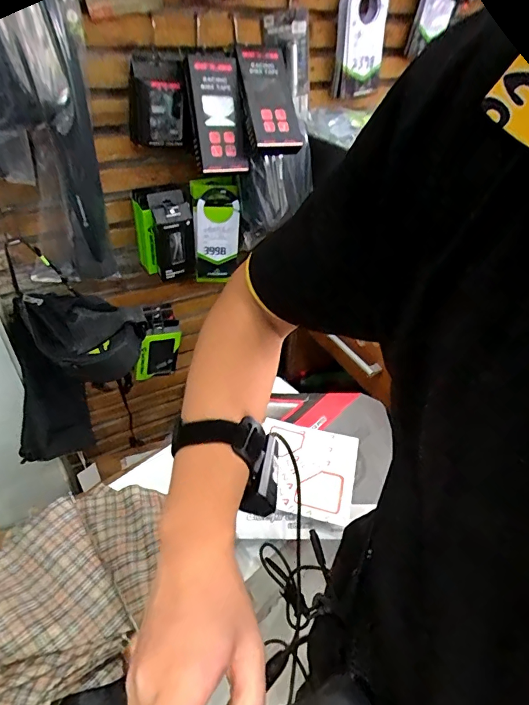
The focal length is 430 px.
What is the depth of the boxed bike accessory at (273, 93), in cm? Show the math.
Opposite edges: (256, 46), (279, 154)
Physical span ≈ 21.2 cm
Apparent span = √((279 - 256)² + (154 - 46)²) = 110 px
Depth = focal length × physical span / apparent span = 430 × 21.2 / 110 = 82.9 cm
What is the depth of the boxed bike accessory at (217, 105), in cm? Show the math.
Opposite edges: (208, 52), (224, 173)
Physical span ≈ 22.8 cm
Apparent span = √((224 - 208)² + (173 - 52)²) = 122 px
Depth = focal length × physical span / apparent span = 430 × 22.8 / 122 = 80.4 cm
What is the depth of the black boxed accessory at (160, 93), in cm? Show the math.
Opposite edges: (157, 51), (157, 147)
Physical span ≈ 17.7 cm
Apparent span = 147 - 51 = 96 px
Depth = focal length × physical span / apparent span = 430 × 17.7 / 96 = 79.3 cm
